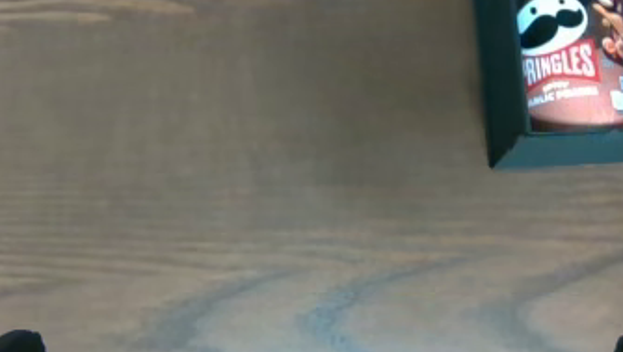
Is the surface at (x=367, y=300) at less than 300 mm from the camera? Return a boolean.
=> False
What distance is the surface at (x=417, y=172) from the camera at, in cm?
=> Roughly 38.6 cm.
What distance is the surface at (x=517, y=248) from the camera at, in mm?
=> Roughly 371 mm.
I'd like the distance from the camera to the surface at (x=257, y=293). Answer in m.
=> Roughly 0.381 m.
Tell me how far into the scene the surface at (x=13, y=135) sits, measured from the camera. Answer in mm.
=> Roughly 418 mm.
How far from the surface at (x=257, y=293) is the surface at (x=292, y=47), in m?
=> Roughly 0.165 m.
